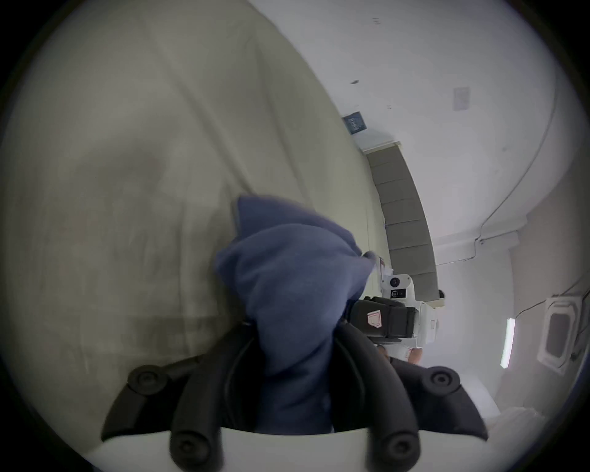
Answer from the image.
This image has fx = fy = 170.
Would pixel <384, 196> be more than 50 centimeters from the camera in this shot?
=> Yes
